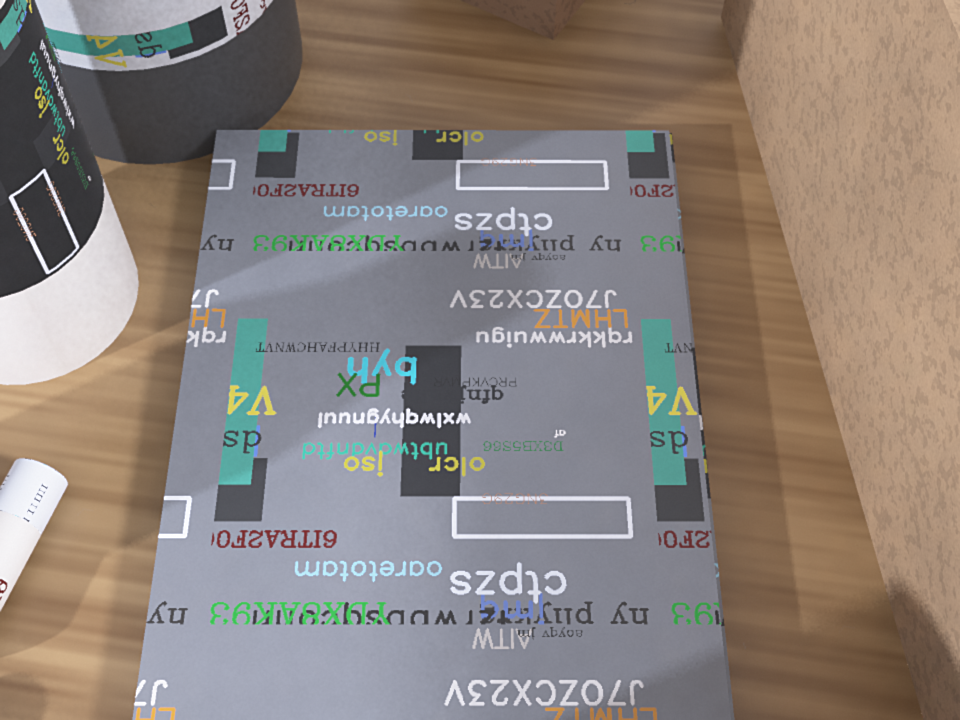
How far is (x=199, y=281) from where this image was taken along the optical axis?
1.159ft

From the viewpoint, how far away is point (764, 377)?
13.77 inches

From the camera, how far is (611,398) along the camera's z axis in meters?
0.33

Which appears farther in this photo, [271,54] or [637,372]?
[271,54]

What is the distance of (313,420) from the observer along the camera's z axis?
1.083ft

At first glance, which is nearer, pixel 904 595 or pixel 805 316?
pixel 904 595

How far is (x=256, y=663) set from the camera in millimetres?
296

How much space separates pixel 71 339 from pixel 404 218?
0.321ft

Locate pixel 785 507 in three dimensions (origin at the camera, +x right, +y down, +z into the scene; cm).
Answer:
(7.9, 3.8, 32.9)

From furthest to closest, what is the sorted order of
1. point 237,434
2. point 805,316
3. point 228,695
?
1. point 805,316
2. point 237,434
3. point 228,695

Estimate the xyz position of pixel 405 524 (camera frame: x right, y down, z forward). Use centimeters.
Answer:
(-1.8, 4.1, 31.5)

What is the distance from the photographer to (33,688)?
0.30m

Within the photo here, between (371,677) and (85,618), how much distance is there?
75 mm

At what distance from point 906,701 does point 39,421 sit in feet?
0.76

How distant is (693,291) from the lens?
36.5cm

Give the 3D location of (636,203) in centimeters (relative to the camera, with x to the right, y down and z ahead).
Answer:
(4.5, -4.5, 36.8)

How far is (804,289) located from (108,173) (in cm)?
21.0

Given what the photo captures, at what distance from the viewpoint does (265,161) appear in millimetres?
376

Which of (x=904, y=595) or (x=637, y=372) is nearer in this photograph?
(x=904, y=595)

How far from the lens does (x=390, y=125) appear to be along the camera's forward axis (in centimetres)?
39.8

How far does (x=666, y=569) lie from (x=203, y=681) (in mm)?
113

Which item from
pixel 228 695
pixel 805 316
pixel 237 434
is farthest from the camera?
pixel 805 316
